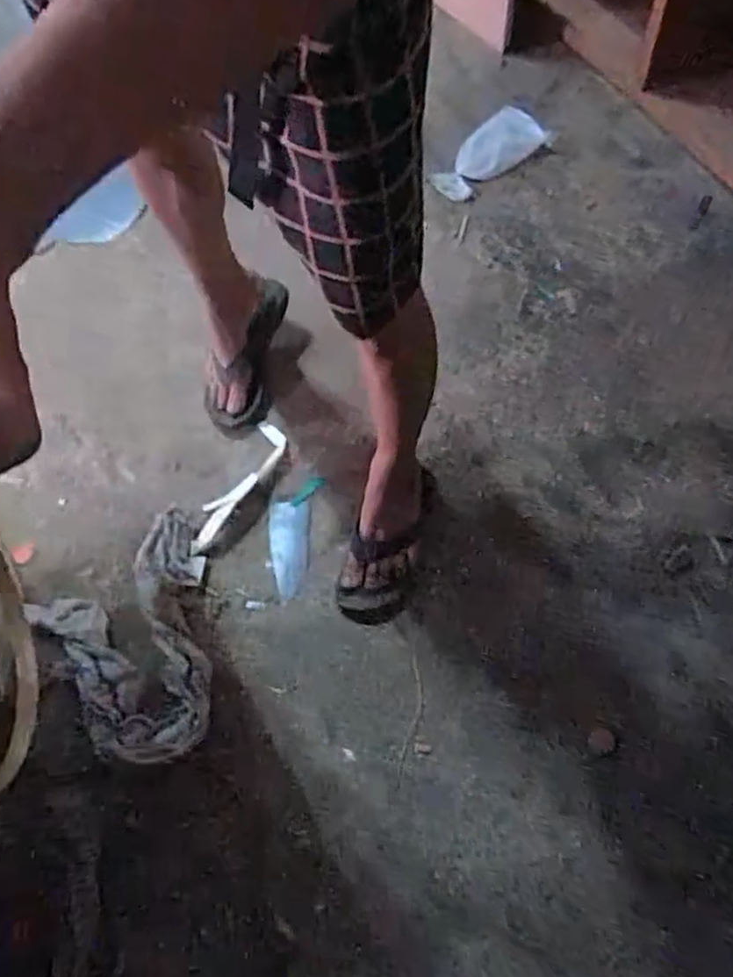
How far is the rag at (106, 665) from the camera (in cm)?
101.7
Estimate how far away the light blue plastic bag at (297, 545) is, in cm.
110.4
